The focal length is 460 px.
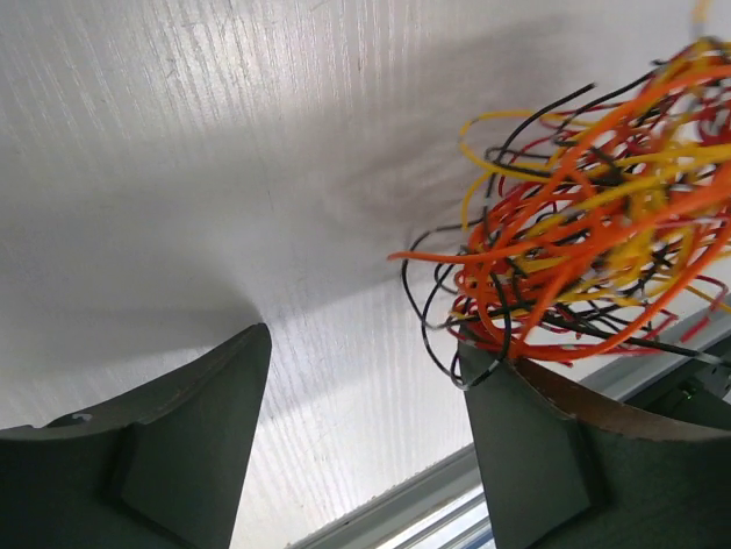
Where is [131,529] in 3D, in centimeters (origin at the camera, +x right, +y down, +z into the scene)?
(-3.5, 3.8, 6.5)

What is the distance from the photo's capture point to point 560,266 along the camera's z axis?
101 millimetres

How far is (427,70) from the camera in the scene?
0.130m

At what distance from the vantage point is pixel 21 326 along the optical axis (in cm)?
11.1

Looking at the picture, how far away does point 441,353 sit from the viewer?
0.194 m

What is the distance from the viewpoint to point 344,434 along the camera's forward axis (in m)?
0.188

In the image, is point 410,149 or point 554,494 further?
point 410,149

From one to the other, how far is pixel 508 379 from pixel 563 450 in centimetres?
2.8

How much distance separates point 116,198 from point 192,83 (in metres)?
0.033

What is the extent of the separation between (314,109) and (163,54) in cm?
3.8

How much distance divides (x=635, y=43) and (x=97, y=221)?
187mm

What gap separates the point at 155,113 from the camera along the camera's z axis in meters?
0.104

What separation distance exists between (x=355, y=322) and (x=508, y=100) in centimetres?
9.1

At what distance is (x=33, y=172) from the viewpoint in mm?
98

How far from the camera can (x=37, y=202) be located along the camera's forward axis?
0.101 m

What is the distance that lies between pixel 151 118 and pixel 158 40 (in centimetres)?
1.7

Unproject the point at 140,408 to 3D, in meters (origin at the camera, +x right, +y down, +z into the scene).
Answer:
(-0.040, 0.024, 0.077)

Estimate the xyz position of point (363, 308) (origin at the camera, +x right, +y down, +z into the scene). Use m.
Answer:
(-0.002, 0.012, 0.161)

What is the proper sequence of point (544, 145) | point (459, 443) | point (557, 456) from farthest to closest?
point (459, 443), point (544, 145), point (557, 456)

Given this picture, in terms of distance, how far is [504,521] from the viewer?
0.315 feet

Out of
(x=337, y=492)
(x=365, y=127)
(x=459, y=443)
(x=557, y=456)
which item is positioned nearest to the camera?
(x=557, y=456)

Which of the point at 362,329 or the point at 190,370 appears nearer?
the point at 190,370

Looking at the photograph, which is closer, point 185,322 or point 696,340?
point 185,322
